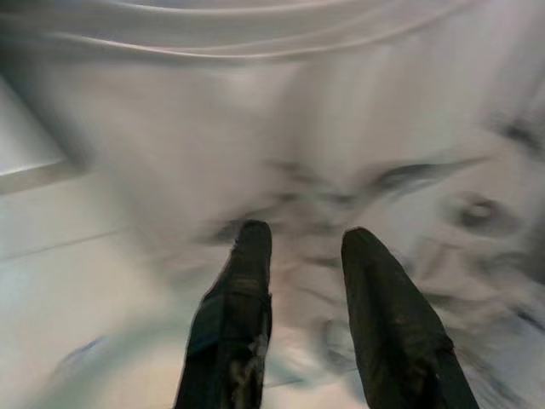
The surface at <57, 364> closer than 53 centimetres to the lens? no
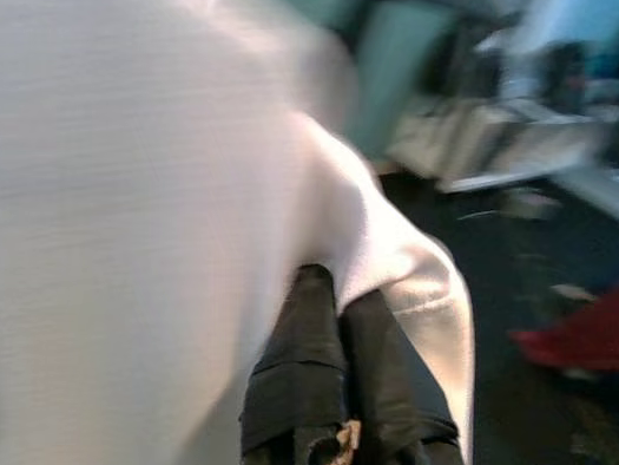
The surface at <333, 316> closer than 10 centimetres to the lens? yes
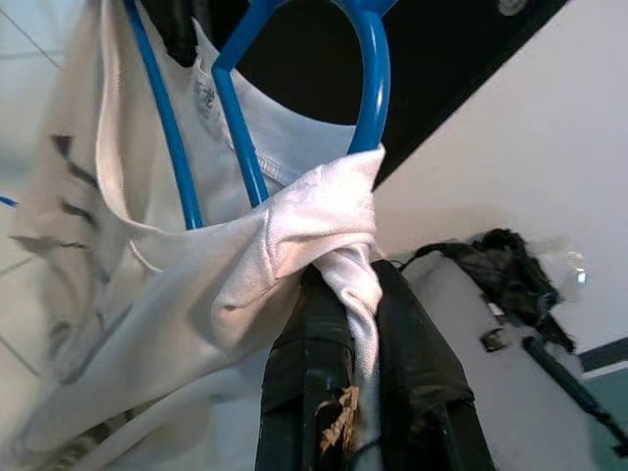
The surface at <309, 228> closer than 20 centimetres to the lens? yes
